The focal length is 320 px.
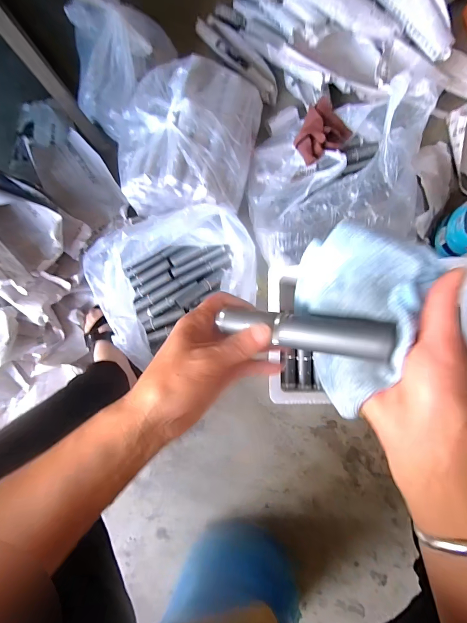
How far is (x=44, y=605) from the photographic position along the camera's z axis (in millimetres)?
281

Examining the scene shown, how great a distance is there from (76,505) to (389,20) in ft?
3.10

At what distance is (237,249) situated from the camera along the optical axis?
0.66 m

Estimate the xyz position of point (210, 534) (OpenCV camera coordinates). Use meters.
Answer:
(-0.044, 0.424, 0.606)

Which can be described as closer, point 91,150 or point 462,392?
point 462,392

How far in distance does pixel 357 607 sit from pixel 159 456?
1.580 feet

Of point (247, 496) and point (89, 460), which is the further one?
point (247, 496)

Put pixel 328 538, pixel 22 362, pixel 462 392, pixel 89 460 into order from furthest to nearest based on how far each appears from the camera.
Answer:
1. pixel 22 362
2. pixel 328 538
3. pixel 89 460
4. pixel 462 392

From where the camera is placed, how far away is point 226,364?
0.24 meters

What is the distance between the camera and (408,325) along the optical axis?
0.681 feet

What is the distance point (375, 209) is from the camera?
23.94 inches

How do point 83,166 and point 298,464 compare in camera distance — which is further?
point 83,166

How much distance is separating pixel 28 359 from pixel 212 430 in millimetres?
447

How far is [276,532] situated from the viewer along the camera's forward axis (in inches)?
25.34

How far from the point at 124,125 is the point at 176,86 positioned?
0.14 metres

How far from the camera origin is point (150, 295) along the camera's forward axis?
2.364ft

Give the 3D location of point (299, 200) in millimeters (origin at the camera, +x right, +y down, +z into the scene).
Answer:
(138, -231, 664)

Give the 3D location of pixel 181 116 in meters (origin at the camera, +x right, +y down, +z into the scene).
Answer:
(-0.104, -0.388, 0.635)

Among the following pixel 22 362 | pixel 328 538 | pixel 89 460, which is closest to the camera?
pixel 89 460

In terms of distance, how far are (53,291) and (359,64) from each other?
32.08 inches

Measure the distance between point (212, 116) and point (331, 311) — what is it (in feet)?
1.90

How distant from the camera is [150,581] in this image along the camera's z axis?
0.66 metres

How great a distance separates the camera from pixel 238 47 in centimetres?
76.2
